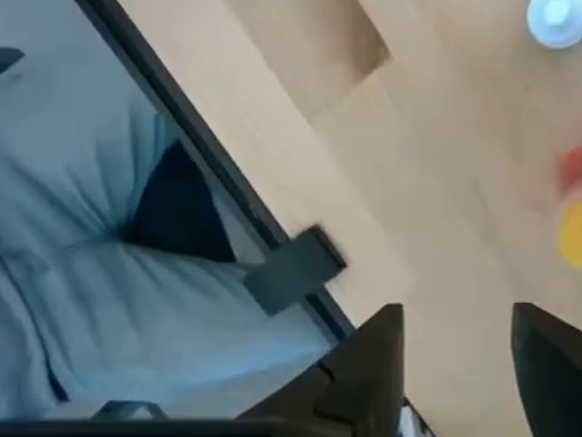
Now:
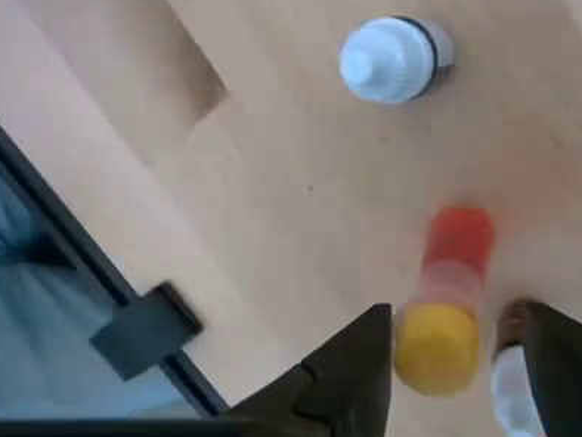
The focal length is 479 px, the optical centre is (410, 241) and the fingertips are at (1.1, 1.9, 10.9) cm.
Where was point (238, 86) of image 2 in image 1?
[400, 50]
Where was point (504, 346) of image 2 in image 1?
out of view
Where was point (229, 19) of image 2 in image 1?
out of view
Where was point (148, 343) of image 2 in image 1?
[292, 282]
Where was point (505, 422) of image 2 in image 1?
out of view
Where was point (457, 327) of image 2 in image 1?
out of view
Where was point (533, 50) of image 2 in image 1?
out of view
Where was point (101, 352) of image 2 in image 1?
[250, 291]
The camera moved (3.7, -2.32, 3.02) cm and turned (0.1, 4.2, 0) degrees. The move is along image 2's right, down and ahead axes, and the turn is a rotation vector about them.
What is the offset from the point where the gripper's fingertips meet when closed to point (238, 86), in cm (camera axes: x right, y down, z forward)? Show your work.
Same point in image 1: (400, 50)
Lens distortion: small
Without the rotation = (400, 50) rotated by (-0.1, -4.2, 0) degrees = (365, 50)
Parallax in x = 365 - 238 = 127 px
Pixels from centre = 365 - 410 = -45 px
Depth = (focal length * move right - pixels from centre * move ahead) / parallax = (479 * 3.7 - (-45) * 3.02) / 127 = (1772.3 - (-135.9)) / 127 = 1908.2 / 127 = 15.0 cm
Right of the camera = (x - centre x) * depth / focal length = (238 - 410) * 15.0 / 479 = -5.4 cm
Down from the camera = (y - centre y) * depth / focal length = (86 - 241) * 15.0 / 479 = -4.9 cm
From the fingertips = (right, down, depth) - fingertips = (-5.4, -4.9, 15.0) - (1.1, 1.9, 10.9) = (-6.5, -6.8, 4.1) cm
Between the fingers? no
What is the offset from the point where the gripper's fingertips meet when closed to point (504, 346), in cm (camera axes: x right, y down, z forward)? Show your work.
Same point in image 1: out of view, so can't triangulate
Estimated depth ≈ 14.0 cm
Right of the camera = (x - centre x) * depth / focal length = (504 - 410) * 14.0 / 479 = 2.7 cm
Down from the camera = (y - centre y) * depth / focal length = (346 - 241) * 14.0 / 479 = 3.1 cm
From the fingertips = (right, down, depth) - fingertips = (2.7, 3.1, 14.0) - (1.1, 1.9, 10.9) = (1.6, 1.2, 3.1) cm
Between the fingers? no
